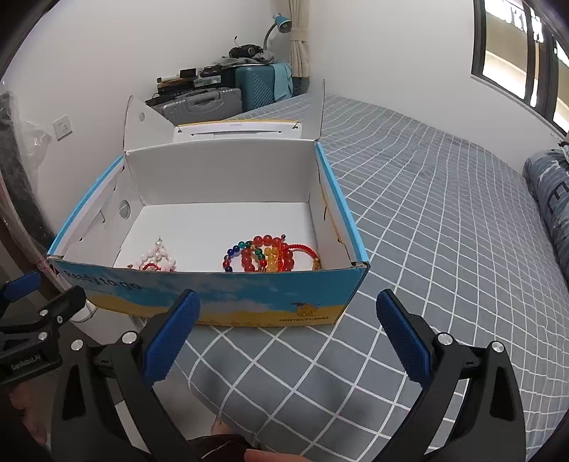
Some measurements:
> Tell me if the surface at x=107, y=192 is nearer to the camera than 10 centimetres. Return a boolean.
false
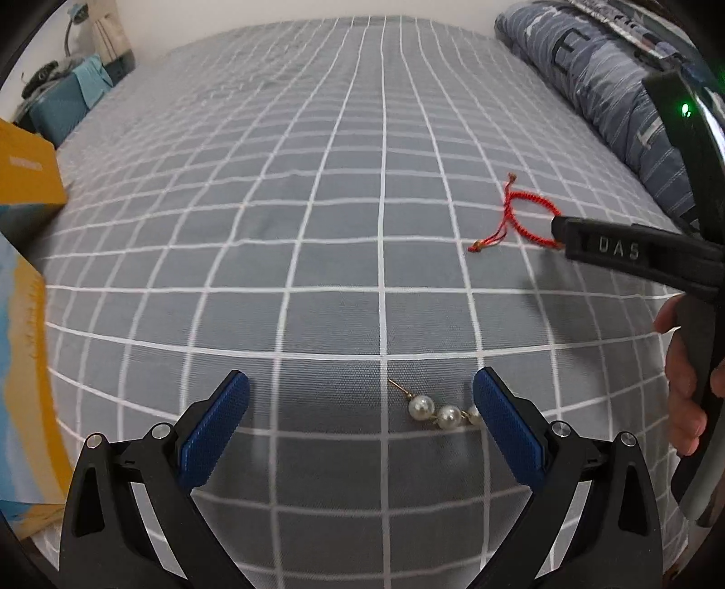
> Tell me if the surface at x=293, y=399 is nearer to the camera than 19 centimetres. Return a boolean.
true
